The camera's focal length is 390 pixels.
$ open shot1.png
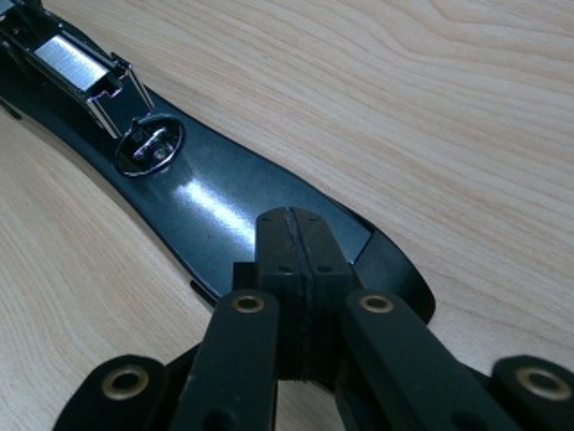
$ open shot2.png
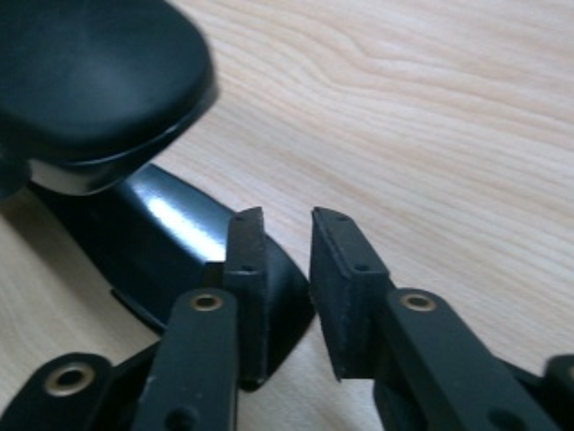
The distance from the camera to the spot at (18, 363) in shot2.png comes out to 129 millimeters.
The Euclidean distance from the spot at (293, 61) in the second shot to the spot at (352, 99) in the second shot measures 41 millimeters.
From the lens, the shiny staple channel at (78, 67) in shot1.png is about 127 millimeters away.
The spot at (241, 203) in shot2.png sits 159 millimeters from the camera.
